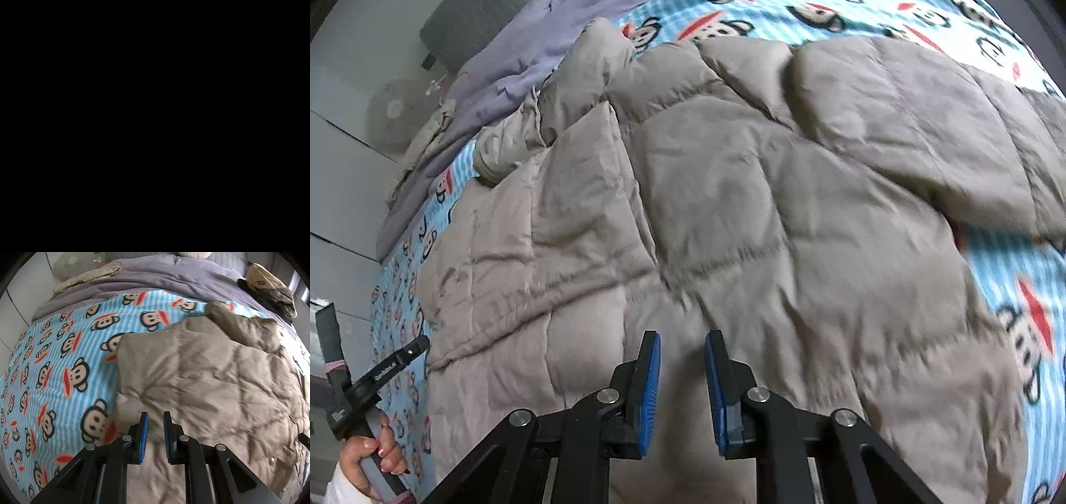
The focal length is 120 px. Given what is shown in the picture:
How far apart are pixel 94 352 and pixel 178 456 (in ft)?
0.794

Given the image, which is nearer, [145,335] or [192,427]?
[192,427]

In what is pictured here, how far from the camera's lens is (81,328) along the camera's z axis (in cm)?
25.8

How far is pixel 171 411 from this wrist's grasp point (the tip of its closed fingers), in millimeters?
23

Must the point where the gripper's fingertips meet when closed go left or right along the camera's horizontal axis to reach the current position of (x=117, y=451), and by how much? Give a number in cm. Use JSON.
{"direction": "left", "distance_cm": 2.3}

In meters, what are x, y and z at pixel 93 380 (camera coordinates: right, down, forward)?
(-0.117, -0.006, 0.198)

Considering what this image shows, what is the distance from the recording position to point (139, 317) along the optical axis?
0.855ft

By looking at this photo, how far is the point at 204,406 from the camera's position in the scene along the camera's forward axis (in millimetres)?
145

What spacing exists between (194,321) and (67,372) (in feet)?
0.935

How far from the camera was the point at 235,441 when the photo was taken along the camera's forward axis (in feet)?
0.426

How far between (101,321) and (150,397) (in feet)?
0.831

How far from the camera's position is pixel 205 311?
0.225 m

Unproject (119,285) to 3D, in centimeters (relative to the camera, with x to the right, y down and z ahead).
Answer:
(-14.9, -40.5, 34.5)

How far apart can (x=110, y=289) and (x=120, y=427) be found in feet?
1.702

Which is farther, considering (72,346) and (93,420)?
(72,346)

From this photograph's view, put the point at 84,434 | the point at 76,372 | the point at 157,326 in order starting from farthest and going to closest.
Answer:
the point at 157,326 > the point at 76,372 > the point at 84,434

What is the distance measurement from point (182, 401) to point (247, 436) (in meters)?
0.124

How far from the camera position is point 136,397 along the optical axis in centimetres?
15.6

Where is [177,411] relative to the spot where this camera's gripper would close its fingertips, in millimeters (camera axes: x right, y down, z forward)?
(27, -1, 13)

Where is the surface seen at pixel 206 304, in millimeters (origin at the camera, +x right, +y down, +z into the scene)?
(121, -192, 222)

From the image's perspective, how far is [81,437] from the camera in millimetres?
160

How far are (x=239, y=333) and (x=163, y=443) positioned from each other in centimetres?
24.7

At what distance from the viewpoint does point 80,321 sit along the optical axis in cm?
27.4

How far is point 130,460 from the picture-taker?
0.063 metres

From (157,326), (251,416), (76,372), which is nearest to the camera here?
(251,416)

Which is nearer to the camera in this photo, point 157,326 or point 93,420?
point 93,420

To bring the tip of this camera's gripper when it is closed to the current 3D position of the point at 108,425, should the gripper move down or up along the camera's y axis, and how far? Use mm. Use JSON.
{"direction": "down", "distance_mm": 29}
